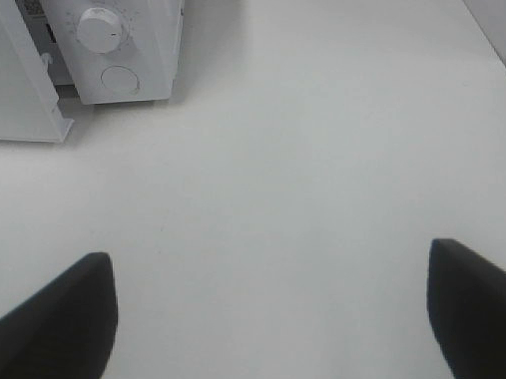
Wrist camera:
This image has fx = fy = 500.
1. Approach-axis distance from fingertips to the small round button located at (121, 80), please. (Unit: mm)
399 millimetres.
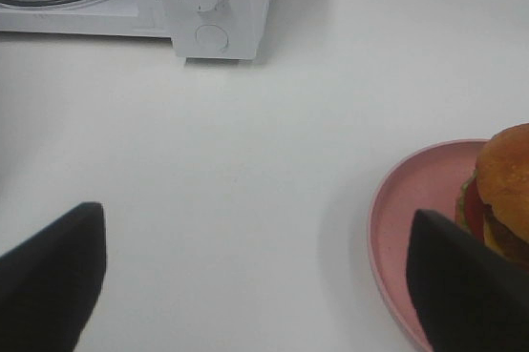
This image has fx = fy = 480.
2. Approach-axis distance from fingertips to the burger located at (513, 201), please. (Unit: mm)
122 millimetres.
